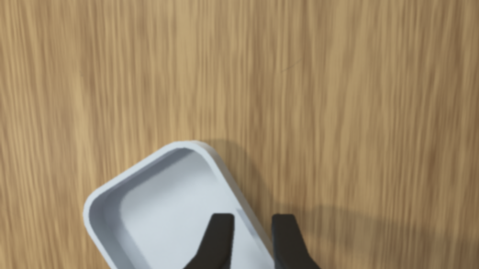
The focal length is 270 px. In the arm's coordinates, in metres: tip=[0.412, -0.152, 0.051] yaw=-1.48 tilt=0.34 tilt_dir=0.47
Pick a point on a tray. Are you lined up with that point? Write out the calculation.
Tray: pixel (170, 233)
Spot straight below the gripper: (258, 211)
Offset right in the picture ~ -0.043 m
Offset up in the picture ~ -0.012 m
Picture right, in the arm's axes = (cos(yaw), sin(yaw)) = (cos(-1.48), sin(-1.48)) = (0.091, -0.996)
Picture up, in the arm's axes = (-sin(yaw), cos(yaw)) = (0.996, 0.091)
Move = offset right * picture right + offset up * picture up = -0.043 * (0.091, -0.996) + (-0.012) * (0.996, 0.091) = (-0.016, 0.042) m
New position = tip + move = (0.412, -0.152) + (-0.016, 0.042) = (0.396, -0.110) m
Length of the move = sqrt((-0.016)**2 + 0.042**2) = 0.045 m
Lined up (within 0.02 m)? 0.045 >= 0.02, so no
